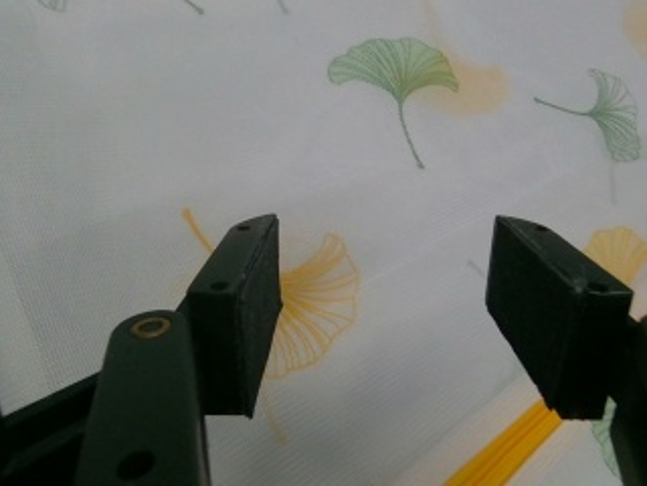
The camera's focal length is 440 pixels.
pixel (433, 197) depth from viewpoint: 17.5 cm
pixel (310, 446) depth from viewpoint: 14.1 cm
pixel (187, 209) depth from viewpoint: 15.1 cm
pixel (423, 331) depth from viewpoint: 15.9 cm
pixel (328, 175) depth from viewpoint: 16.7 cm
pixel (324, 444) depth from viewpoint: 14.2 cm
